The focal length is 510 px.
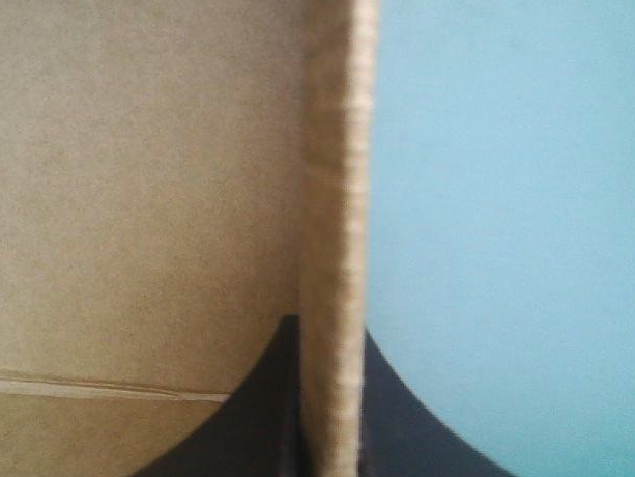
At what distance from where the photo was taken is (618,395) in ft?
1.014

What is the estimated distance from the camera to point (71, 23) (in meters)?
0.142

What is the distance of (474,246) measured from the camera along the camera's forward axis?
0.306m

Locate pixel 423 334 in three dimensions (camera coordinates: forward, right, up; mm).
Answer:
(301, 61, -56)

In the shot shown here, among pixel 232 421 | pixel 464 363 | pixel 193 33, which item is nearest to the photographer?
pixel 232 421

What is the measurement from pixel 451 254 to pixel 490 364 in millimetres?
67

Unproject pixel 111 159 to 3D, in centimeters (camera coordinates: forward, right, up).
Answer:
(15.0, -6.1, 2.3)

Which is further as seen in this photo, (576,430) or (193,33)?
(576,430)

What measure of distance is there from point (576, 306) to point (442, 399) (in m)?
0.098

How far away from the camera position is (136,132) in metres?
0.149

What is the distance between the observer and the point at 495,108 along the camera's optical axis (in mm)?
310

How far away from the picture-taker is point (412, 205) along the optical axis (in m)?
0.304

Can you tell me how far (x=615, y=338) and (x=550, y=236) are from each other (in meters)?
0.071

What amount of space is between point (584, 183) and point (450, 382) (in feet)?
0.476

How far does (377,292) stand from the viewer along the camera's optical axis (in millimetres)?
300

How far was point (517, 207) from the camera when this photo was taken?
309 mm

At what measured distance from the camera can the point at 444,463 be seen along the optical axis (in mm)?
67

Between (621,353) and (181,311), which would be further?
(621,353)

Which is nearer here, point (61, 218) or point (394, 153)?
point (61, 218)

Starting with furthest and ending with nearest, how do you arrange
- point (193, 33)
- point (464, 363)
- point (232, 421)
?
point (464, 363) → point (193, 33) → point (232, 421)

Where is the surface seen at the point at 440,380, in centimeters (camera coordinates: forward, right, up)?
(30.1, 7.1, -8.1)

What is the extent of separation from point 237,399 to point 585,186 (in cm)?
29.4

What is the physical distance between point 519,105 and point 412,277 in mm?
124
